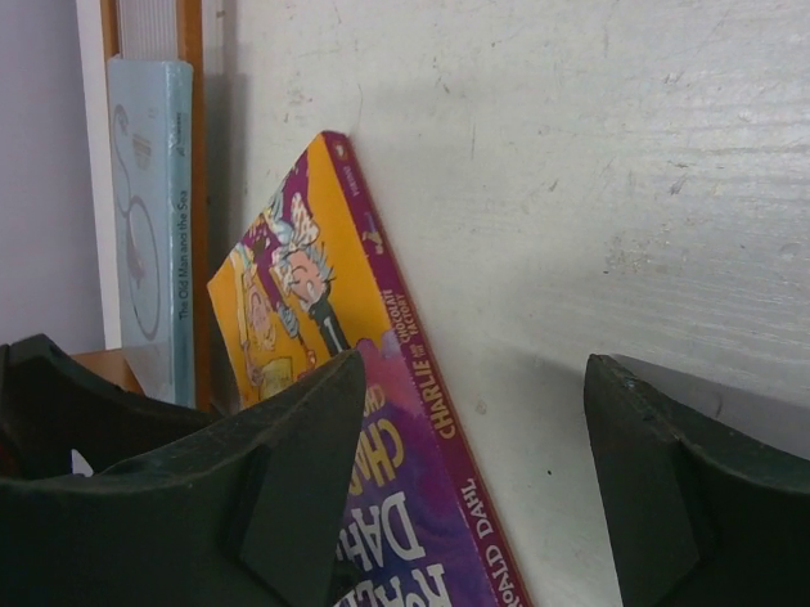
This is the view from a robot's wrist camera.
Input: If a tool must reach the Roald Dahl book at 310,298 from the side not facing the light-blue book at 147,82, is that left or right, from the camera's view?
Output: right
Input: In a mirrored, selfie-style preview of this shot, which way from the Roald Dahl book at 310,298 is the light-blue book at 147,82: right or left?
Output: right
